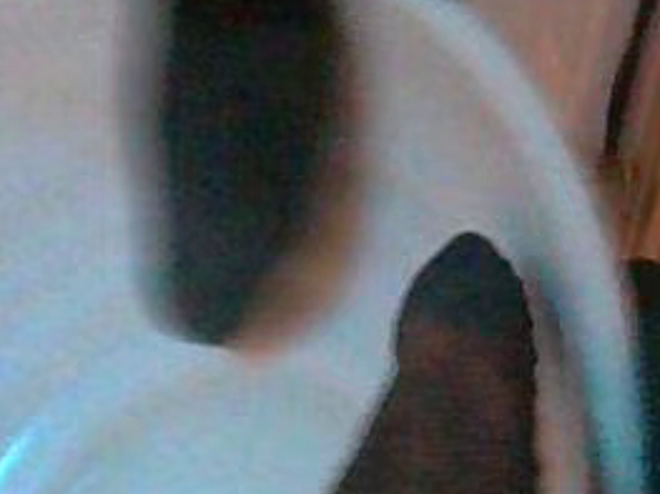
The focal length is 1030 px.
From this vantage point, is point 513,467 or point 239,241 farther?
point 239,241

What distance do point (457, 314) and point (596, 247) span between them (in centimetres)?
1.3

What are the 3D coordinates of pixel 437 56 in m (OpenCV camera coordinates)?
(0.012, -0.021, 0.110)

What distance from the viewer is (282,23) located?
0.13 m

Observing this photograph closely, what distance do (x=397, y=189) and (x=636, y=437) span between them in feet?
0.22

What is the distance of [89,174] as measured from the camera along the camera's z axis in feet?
0.54

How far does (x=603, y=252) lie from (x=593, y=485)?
20 mm

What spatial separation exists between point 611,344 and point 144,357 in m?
0.11

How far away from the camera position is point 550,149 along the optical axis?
9.0cm

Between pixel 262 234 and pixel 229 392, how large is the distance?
2.9 centimetres

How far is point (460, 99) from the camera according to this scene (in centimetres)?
11.0

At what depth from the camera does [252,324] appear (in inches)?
6.05

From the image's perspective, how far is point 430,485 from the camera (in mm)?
65

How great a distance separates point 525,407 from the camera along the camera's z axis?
70 millimetres

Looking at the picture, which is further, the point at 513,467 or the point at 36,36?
the point at 36,36

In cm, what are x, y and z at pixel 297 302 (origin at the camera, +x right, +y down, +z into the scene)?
(-0.4, 0.8, 15.2)

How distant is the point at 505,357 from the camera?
7.3 centimetres

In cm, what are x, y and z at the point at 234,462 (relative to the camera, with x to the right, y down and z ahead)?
(-1.4, 3.2, 15.4)

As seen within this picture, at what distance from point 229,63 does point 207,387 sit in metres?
0.05

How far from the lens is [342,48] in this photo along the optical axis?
0.13m
